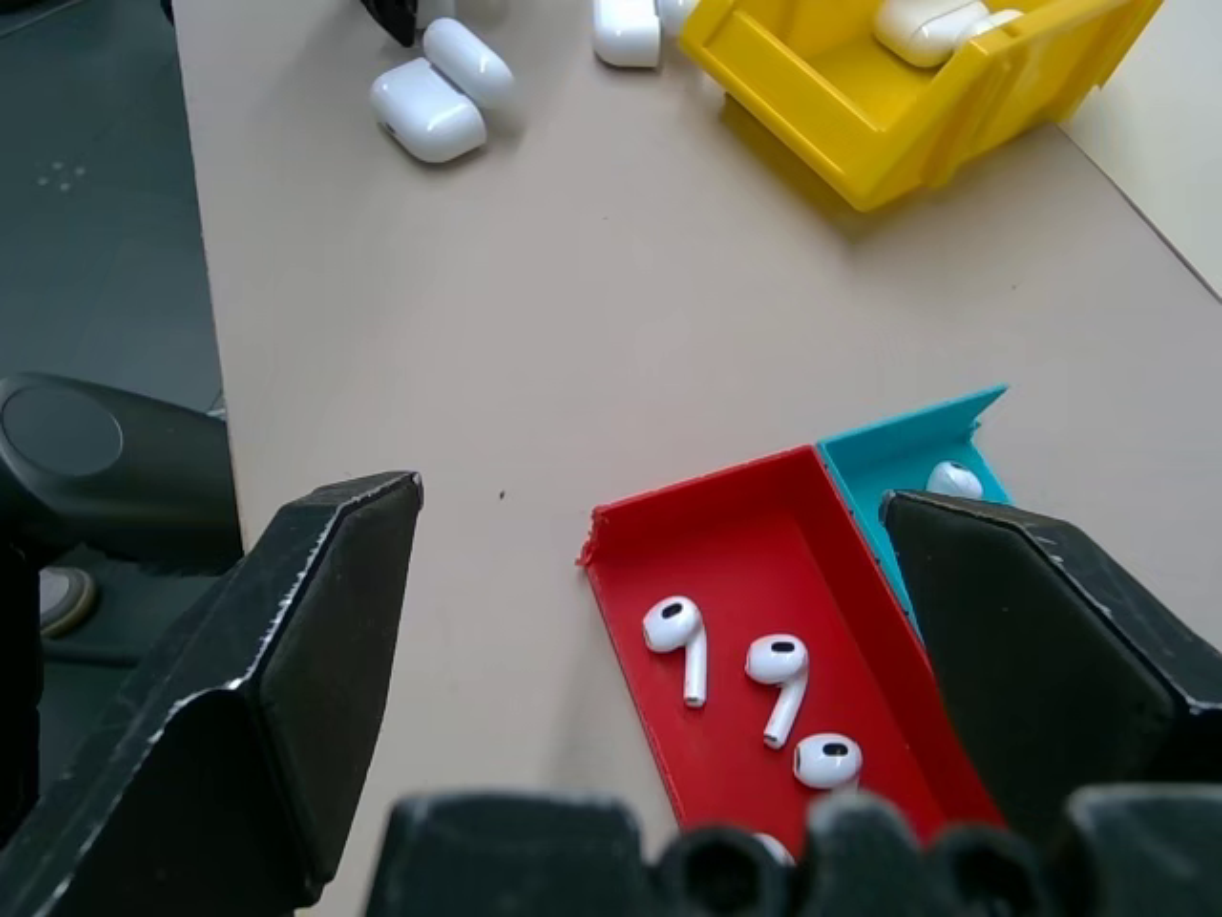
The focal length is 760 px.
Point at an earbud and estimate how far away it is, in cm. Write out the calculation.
Location: (778, 660)
Opposite edges: (776, 635), (776, 747)
Size in the image = 747 - 635 = 112 px
Physical size ≈ 3.0 cm
Depth = focal length × physical size / size in the image = 760 × 3.0 / 112 = 20.4 cm
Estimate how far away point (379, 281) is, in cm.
28.0
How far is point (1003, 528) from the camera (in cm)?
7.7
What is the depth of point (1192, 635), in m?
0.063
